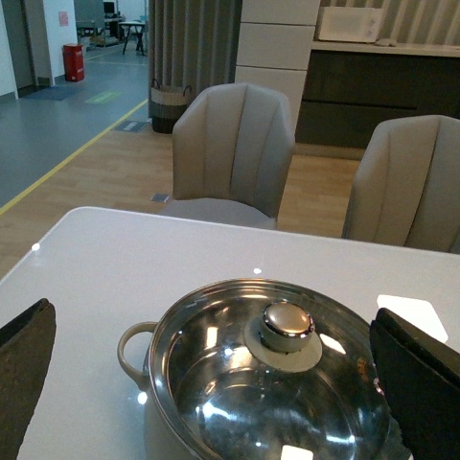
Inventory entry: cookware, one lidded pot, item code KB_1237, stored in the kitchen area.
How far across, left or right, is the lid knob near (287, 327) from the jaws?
0.089 m right.

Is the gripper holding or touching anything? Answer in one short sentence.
The gripper doesn't appear to be holding anything.

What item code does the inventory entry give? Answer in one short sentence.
The item code is KB_1237.

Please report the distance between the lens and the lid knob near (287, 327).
0.337 m.

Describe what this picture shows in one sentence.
A shiny metal pot with a lid sits on a white table between two dark gripper fingers, with two beige-grey chairs behind the table and a room with a wood-look and grey floor beyond.

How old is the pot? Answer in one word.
Unknown

